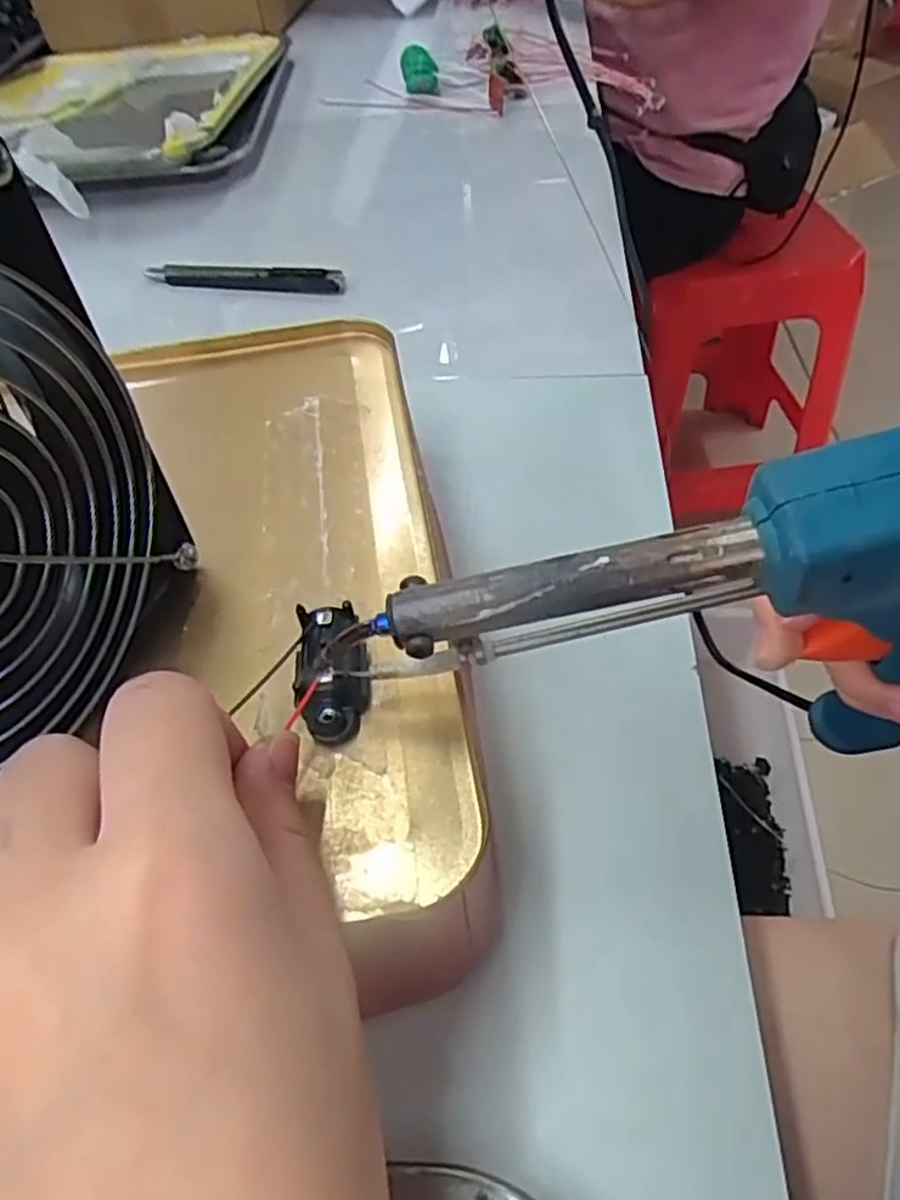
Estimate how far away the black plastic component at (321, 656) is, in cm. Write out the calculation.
Opposite edges: (326, 606), (336, 748)
Real size across the view ≈ 3.5 cm
Size in the image = √((336 - 326)² + (748 - 606)²) = 142 px
Focal length ≈ 750 px
Depth = focal length · real size / size in the image = 750 · 3.5 / 142 = 18.5 cm
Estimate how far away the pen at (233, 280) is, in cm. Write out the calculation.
Opposite edges: (146, 275), (346, 281)
Real size across the view ≈ 12.4 cm
Size in the image = √((346 - 146)² + (281 - 275)²) = 200 px
Depth = focal length · real size / size in the image = 750 · 12.4 / 200 = 46.5 cm
